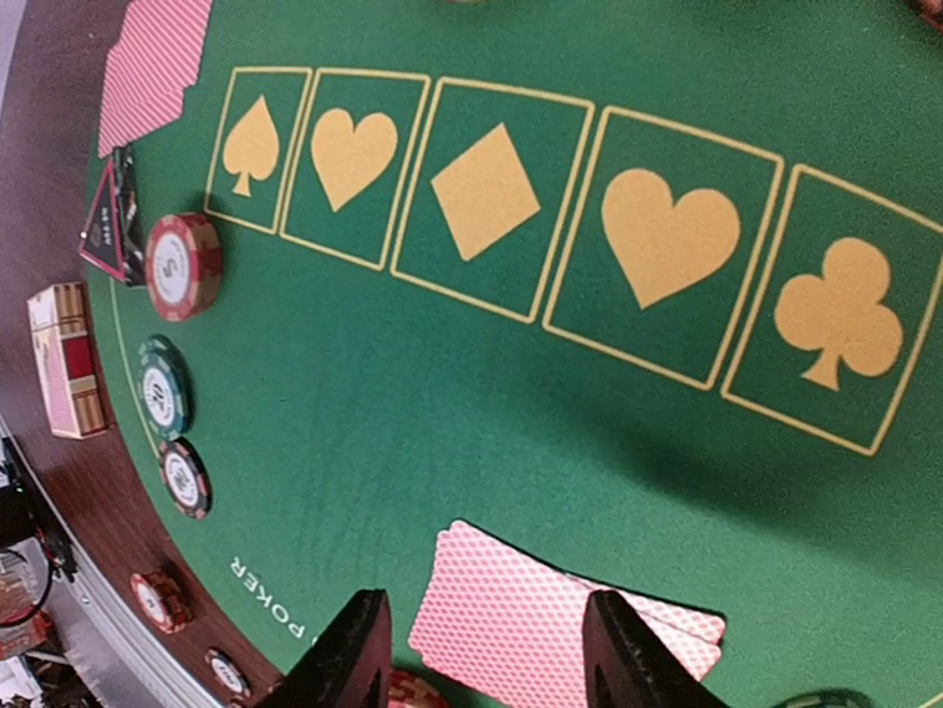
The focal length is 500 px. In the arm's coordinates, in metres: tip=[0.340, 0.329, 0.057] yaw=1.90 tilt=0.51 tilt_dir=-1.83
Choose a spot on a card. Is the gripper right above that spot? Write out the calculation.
Card: at (498, 154)
Going straight down, the gripper lands at: (550, 532)
Gap right in the image: about -0.012 m
Gap up in the image: about 0.098 m
Image right, in the arm's axes = (cos(yaw), sin(yaw)) = (cos(1.90), sin(1.90)) = (-0.323, 0.946)
Image up, in the arm's axes = (-sin(yaw), cos(yaw)) = (-0.946, -0.323)
Move = gap right * image right + gap up * image up = -0.012 * (-0.323, 0.946) + 0.098 * (-0.946, -0.323) = (-0.089, -0.043) m
Target = tip + move = (0.340, 0.329) + (-0.089, -0.043) = (0.251, 0.286) m
Distance to move = sqrt((-0.089)^2 + (-0.043)^2) = 0.099 m
Lined up (within 0.02 m)? 0.099 >= 0.02, so no
